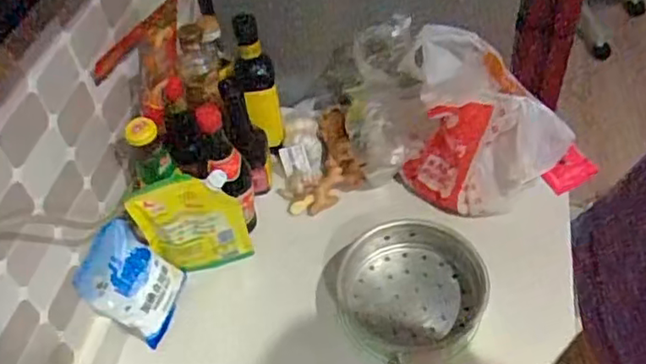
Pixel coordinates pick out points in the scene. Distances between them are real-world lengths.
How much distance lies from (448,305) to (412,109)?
0.932 feet

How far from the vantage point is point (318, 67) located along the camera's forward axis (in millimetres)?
1018

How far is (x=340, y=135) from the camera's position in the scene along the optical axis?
96.4 cm

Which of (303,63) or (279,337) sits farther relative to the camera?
(303,63)

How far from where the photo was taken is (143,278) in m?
0.805

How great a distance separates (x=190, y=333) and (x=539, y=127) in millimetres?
540

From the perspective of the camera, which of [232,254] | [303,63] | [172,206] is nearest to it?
[172,206]

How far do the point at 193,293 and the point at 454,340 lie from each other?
0.359 meters

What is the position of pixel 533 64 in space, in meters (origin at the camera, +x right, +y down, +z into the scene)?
(0.325, -0.181, 0.969)

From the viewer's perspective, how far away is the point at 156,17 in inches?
28.64

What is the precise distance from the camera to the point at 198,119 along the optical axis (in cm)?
78.0

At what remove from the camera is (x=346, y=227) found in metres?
0.939

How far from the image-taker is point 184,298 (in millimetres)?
859

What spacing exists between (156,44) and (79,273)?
284mm

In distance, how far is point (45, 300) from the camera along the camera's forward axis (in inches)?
26.54

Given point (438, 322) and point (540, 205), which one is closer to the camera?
point (438, 322)

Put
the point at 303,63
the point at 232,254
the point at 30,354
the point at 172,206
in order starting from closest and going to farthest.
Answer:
the point at 30,354 → the point at 172,206 → the point at 232,254 → the point at 303,63

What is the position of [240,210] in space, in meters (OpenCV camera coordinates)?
(-0.109, 0.038, 0.836)

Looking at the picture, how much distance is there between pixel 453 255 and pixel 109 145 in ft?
1.547

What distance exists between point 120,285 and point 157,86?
251mm

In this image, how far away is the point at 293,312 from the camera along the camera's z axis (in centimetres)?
87.6

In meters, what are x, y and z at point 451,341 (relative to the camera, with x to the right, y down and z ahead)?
(0.159, 0.196, 0.768)

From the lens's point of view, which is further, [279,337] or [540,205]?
[540,205]
